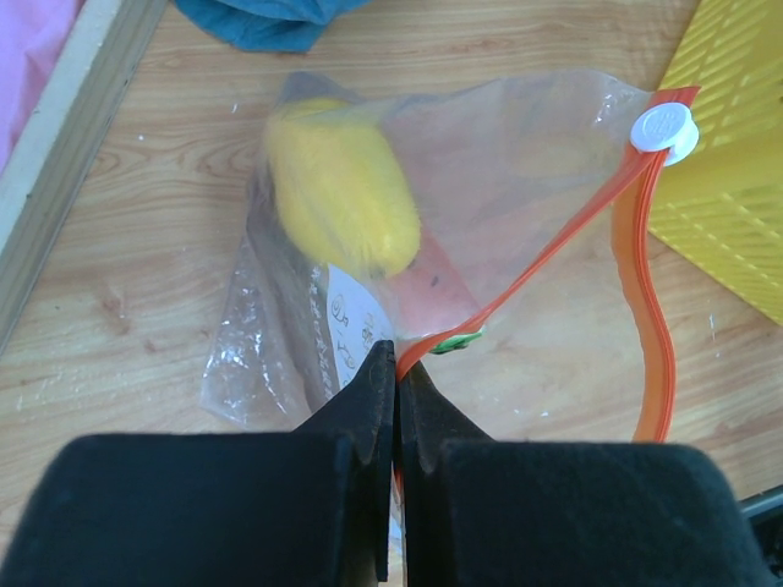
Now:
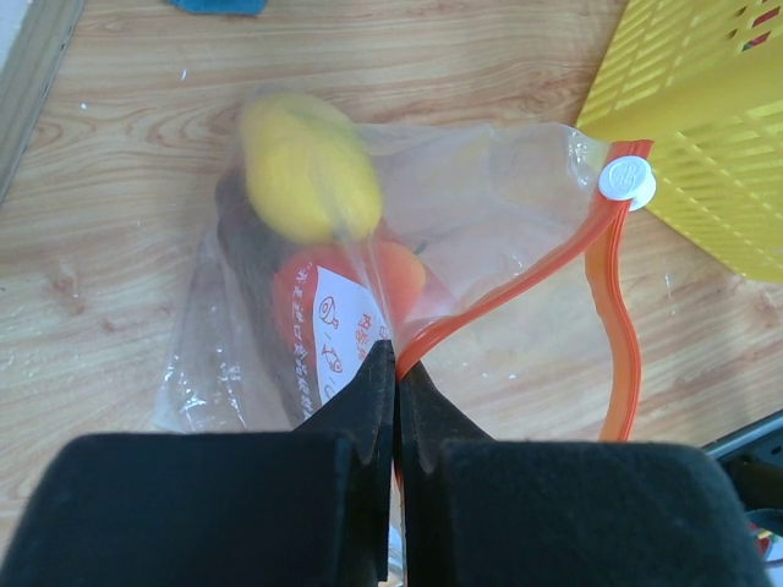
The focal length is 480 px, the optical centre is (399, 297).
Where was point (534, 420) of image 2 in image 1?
hidden
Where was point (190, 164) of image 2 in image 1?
[235, 193]
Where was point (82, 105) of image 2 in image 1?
[140, 137]
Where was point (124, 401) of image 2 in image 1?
[160, 420]
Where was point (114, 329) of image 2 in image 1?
[155, 350]
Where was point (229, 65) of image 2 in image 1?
[277, 99]
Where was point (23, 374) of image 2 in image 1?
[70, 389]
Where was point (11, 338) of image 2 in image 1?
[61, 354]
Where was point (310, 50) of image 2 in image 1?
[355, 85]
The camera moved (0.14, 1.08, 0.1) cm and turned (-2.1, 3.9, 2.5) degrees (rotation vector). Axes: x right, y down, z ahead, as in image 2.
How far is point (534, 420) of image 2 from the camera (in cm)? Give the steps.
Same point in image 1: hidden, so can't triangulate
Depth by eye ≈ 41.4 cm
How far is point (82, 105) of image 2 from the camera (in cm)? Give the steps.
Same point in image 1: (140, 137)
Lens distortion: small
Corrected for the turn = (140, 137) rotated by (2.1, -3.9, -2.5) degrees = (85, 123)
Shift in y = 123 - 105 = 18 px
Pixels from centre = 123 - 297 = -174 px
Depth = (focal length · move down - pixels from centre · move ahead) / shift = (480 · 1.08 - (-174) · 0.1) / 18 = (518.4 - (-17.4)) / 18 = 535.8 / 18 = 29.8 cm
